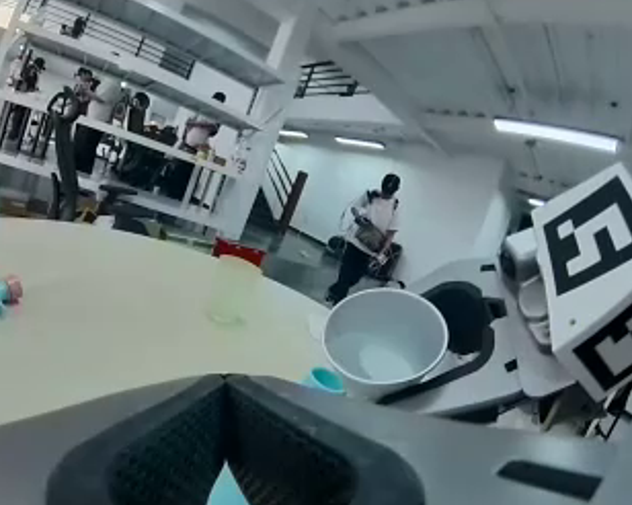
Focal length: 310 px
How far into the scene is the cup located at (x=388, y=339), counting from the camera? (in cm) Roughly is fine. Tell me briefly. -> Estimated at 23 centimeters.
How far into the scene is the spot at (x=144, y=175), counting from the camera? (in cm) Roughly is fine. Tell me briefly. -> Estimated at 247 centimeters.
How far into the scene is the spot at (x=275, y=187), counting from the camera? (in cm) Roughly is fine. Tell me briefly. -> Estimated at 623 centimeters.
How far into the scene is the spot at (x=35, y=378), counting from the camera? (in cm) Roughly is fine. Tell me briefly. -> Estimated at 19 centimeters.
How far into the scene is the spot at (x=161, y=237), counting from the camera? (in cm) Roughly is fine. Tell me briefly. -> Estimated at 205 centimeters.
